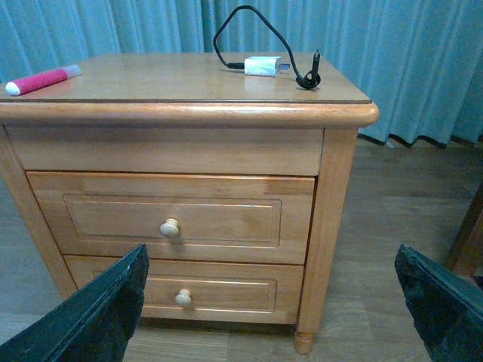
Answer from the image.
Question: What's the lateral misalignment of the round pale wooden knob @ column 170, row 229 relative to the jaws, in centimetres?
Answer: 10.4 cm left.

Question: How far left or right should I steer the arm to line up with the pink marker, in centimetres?
Answer: 26.2 cm left.

Question: How far left or right of the fingertips is the drawer @ column 232, row 219, in centimetres?
Answer: 2.2 cm left.

Question: Give the depth of the round pale wooden knob @ column 170, row 229 relative to the camera. (in centimetres)
Answer: 40.0 cm.

